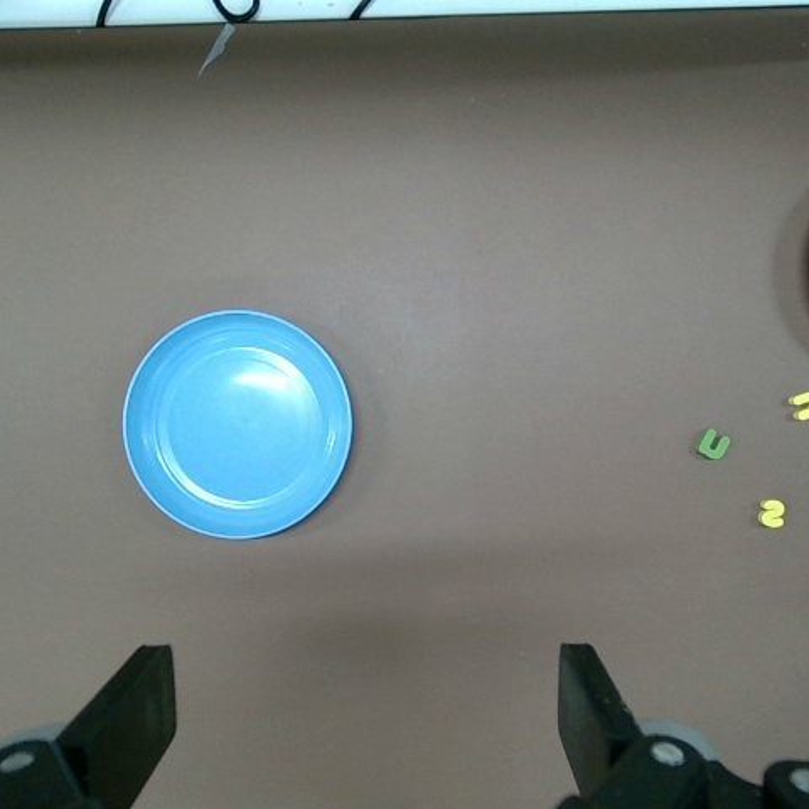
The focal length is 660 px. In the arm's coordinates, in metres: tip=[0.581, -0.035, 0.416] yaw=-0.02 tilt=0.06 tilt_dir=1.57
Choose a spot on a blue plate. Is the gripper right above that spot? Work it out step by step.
Blue plate: at (238, 412)
Spot straight below the gripper: (400, 470)
Offset right in the picture: about -0.142 m
Offset up in the picture: about 0.055 m
Picture right, in the arm's axes = (cos(yaw), sin(yaw)) = (cos(-0.02), sin(-0.02)) = (1.000, -0.020)
Picture up, in the arm's axes = (-sin(yaw), cos(yaw)) = (0.020, 1.000)
Move = offset right * picture right + offset up * picture up = -0.142 * (1.000, -0.020) + 0.055 * (0.020, 1.000) = (-0.141, 0.058) m
Goal = tip + move = (0.581, -0.035) + (-0.141, 0.058) = (0.440, 0.023) m
Length of the move = sqrt((-0.141)^2 + 0.058^2) = 0.152 m
Lined up (within 0.02 m)? 0.152 >= 0.02, so no
